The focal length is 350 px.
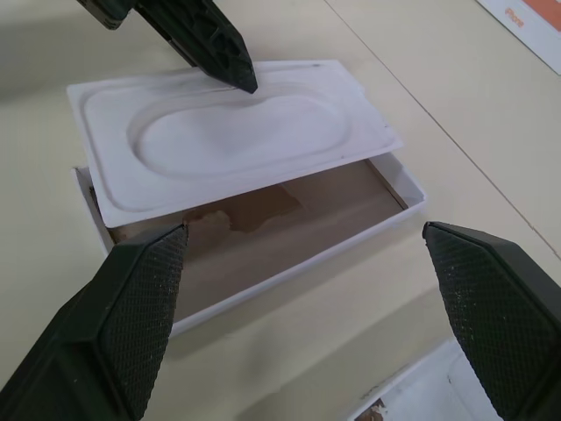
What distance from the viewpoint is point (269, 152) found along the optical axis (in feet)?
0.59

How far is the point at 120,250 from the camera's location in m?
0.07

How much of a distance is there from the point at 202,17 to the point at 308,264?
0.14 meters

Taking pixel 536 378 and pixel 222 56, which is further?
pixel 222 56

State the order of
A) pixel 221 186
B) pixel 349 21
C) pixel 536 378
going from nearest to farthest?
pixel 536 378 < pixel 221 186 < pixel 349 21

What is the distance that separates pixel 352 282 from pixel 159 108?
0.478 ft

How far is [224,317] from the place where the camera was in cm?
18.0

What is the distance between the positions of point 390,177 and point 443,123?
0.11 meters

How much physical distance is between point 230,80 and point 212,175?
5.7 centimetres

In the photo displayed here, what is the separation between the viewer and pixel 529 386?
0.06 metres

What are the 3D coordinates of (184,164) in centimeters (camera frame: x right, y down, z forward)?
(-4.3, -2.1, 16.2)

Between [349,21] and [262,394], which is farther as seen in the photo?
[349,21]

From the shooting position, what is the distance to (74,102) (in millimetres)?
164

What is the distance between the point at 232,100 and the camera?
0.628 ft

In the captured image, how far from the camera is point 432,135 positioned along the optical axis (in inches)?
11.61

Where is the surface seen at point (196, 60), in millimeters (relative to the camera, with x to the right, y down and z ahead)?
(-41, -77, 177)

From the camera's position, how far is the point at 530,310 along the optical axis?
0.06 m

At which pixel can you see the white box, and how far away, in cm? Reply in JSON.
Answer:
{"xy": [289, 237], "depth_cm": 20.7}
